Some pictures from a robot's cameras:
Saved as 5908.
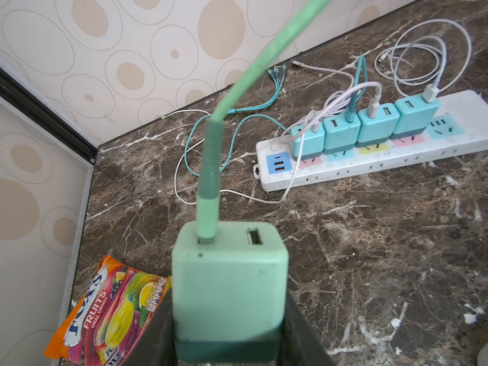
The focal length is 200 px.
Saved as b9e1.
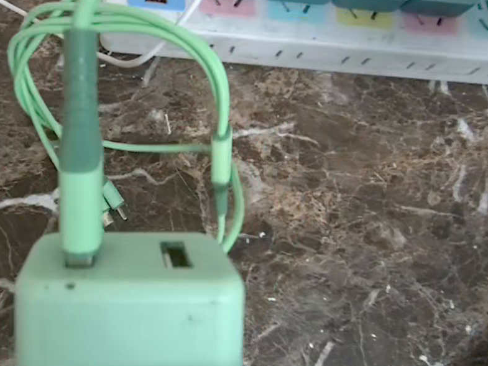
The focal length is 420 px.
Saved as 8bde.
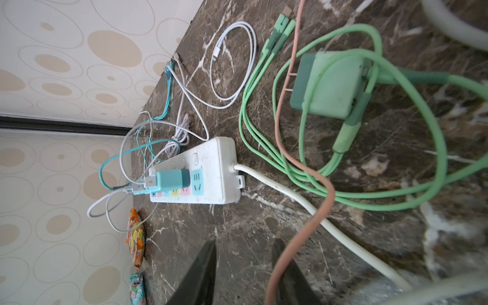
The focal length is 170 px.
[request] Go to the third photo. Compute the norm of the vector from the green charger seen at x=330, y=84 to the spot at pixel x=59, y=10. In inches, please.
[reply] roughly 19.4 inches
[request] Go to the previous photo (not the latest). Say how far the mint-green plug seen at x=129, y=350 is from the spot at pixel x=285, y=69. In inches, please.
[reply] roughly 9.4 inches
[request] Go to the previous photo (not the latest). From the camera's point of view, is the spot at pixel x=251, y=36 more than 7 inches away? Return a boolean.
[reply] true
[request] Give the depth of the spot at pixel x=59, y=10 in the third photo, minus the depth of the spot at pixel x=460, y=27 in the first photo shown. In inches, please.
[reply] -3.5 inches
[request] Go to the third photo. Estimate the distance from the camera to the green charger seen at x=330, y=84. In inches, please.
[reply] roughly 4.7 inches
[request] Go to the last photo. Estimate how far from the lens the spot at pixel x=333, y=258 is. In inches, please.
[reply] roughly 5.5 inches
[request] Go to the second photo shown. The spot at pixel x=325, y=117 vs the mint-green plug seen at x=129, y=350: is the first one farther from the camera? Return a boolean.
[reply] true
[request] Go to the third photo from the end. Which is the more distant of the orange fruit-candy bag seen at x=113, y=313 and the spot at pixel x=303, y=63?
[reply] the spot at pixel x=303, y=63
